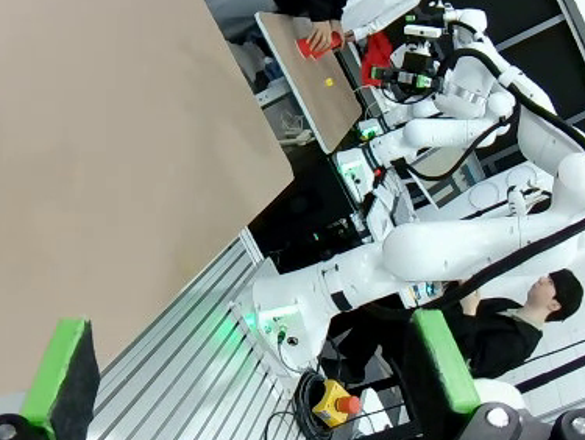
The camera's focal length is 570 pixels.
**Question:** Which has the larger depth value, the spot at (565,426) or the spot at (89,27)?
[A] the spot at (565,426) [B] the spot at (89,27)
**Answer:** B

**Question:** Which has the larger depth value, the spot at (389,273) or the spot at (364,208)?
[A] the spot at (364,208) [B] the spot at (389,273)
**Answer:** A

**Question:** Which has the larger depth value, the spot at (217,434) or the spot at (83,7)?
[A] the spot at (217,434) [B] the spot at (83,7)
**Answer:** A

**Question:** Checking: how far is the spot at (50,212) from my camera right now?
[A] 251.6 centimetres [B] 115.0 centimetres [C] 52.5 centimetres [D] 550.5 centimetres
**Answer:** C

